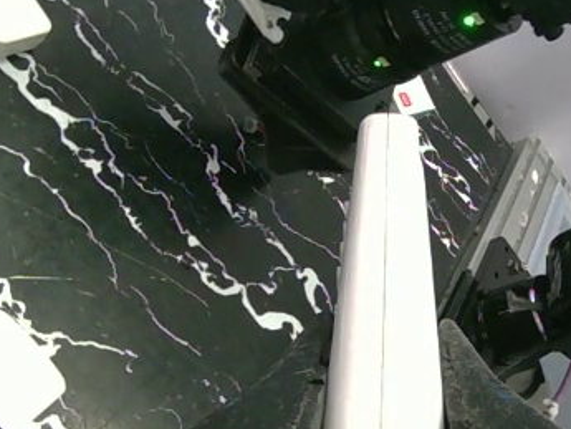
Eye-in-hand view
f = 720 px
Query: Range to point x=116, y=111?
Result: 0.43m
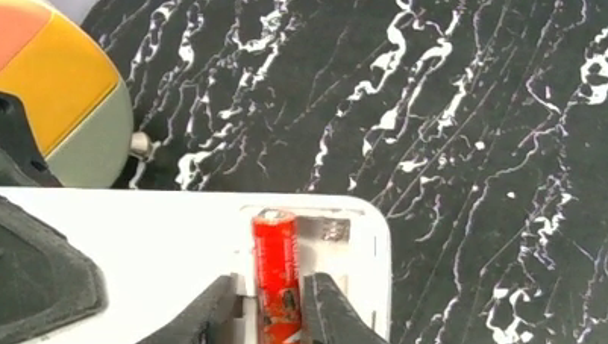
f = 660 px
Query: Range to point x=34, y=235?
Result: 0.17m
